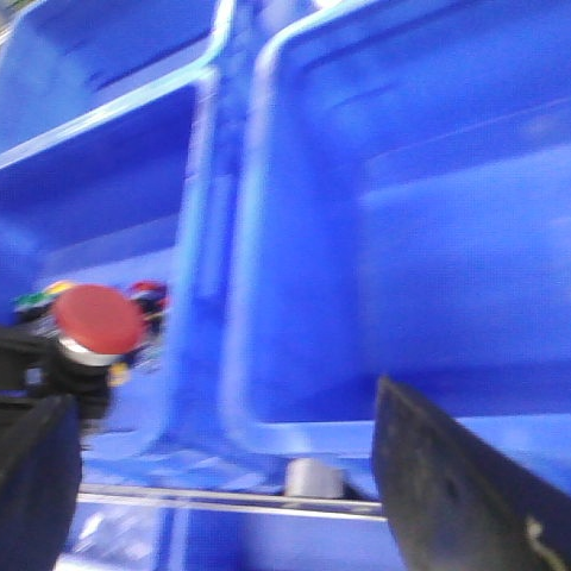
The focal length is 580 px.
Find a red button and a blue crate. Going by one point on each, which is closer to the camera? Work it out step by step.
Red button: at (96, 315), depth ≈ 23.8 cm
Blue crate: at (416, 232), depth ≈ 49.5 cm
Comparison: 23.8 < 49.5
Closer: red button
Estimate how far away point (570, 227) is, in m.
0.430
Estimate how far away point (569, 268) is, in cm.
41.9
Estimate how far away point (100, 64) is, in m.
0.933
